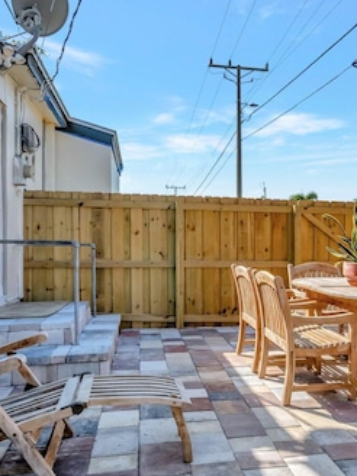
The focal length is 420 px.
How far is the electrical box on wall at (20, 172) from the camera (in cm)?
486.5
